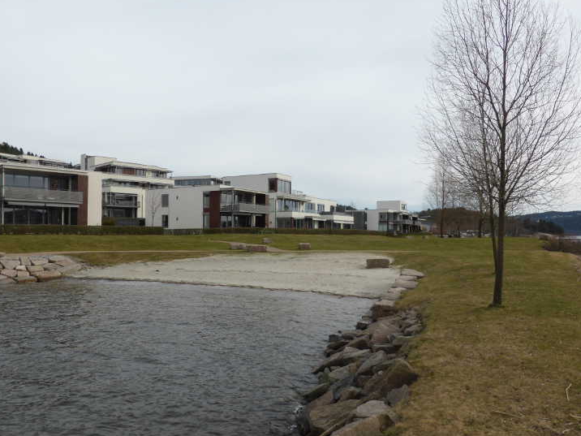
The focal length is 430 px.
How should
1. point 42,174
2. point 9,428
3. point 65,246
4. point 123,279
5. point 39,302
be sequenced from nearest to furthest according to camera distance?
point 9,428
point 39,302
point 123,279
point 65,246
point 42,174

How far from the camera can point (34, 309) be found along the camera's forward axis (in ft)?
53.9

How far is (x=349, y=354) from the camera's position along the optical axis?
32.7ft

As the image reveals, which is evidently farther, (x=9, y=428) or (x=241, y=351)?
(x=241, y=351)

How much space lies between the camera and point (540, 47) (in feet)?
36.1

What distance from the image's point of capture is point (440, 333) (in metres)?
9.47

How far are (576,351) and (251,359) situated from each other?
6.81 metres

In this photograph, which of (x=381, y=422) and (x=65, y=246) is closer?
(x=381, y=422)

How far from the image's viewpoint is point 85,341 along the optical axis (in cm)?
1190

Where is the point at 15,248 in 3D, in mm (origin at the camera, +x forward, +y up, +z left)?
(33058, -2375, 21050)

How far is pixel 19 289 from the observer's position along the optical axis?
73.3ft

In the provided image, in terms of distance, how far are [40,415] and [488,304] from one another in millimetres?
11014

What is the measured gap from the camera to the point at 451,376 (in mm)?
6706

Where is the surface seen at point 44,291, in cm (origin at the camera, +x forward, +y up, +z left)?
(2149, -365, 1228)

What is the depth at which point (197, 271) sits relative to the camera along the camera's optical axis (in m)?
27.9

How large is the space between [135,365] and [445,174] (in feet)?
41.6

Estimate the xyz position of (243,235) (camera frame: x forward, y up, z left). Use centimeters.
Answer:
(5525, -220, 598)

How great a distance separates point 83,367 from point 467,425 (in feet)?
27.5

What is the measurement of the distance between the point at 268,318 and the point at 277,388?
20.3 ft

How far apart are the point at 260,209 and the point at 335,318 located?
181ft

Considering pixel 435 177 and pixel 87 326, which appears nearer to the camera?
pixel 87 326

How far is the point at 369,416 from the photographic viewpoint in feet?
18.1

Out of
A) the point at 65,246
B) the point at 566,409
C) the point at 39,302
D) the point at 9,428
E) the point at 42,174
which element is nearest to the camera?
the point at 566,409
